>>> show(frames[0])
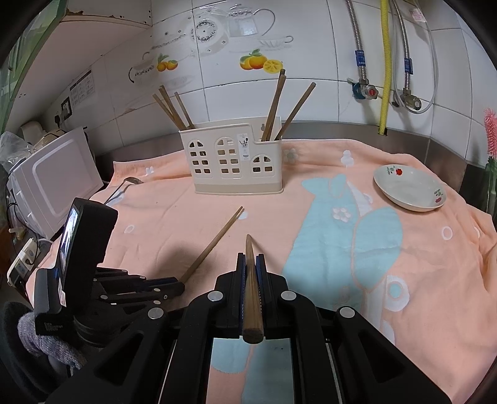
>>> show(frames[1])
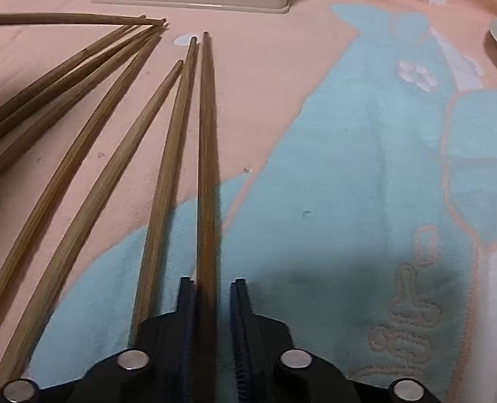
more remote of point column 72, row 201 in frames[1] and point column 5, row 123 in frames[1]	Point column 5, row 123 in frames[1]
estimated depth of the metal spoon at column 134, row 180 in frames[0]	46.5 centimetres
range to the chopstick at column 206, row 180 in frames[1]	16.1 centimetres
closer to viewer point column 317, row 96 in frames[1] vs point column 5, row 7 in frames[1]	Point column 317, row 96 in frames[1]
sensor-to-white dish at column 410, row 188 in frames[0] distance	31.8 centimetres
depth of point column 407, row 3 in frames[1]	34.6 centimetres
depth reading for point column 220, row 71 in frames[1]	22.3 centimetres
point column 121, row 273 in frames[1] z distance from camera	13.2 centimetres
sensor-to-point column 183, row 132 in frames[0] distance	32.9 centimetres
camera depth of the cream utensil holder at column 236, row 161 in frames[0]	34.7 centimetres
